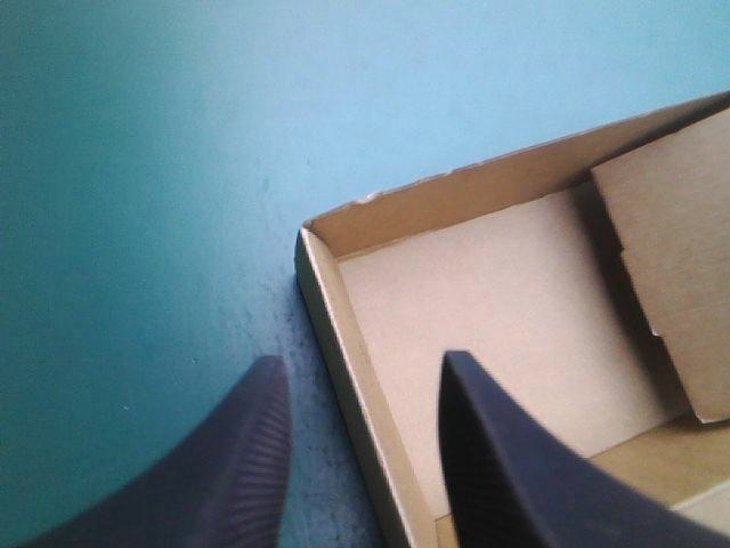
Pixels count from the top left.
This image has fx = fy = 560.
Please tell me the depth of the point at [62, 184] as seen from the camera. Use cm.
39.3 centimetres
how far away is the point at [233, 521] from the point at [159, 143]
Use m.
0.381 metres
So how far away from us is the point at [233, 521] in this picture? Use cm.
7.2 centimetres
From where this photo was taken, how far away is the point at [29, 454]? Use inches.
14.0 inches
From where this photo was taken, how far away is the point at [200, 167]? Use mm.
413 millimetres
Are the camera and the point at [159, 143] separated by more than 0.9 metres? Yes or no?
No
